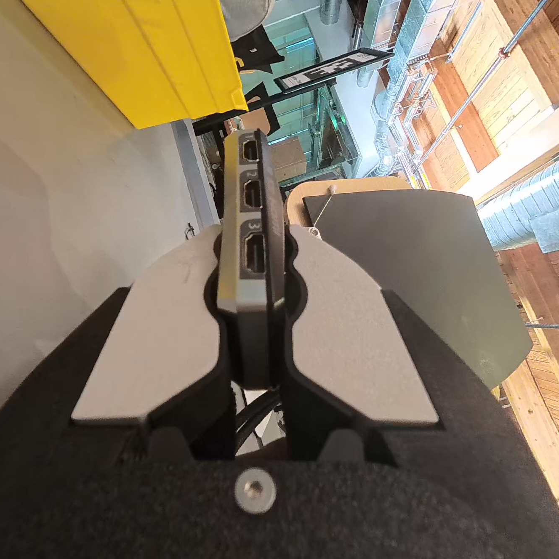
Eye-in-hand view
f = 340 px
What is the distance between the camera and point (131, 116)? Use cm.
27.4

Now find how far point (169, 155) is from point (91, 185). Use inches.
8.9

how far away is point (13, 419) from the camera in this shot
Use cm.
6.0

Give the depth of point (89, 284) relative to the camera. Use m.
0.158

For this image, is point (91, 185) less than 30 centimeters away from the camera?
yes

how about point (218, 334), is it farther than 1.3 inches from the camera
yes

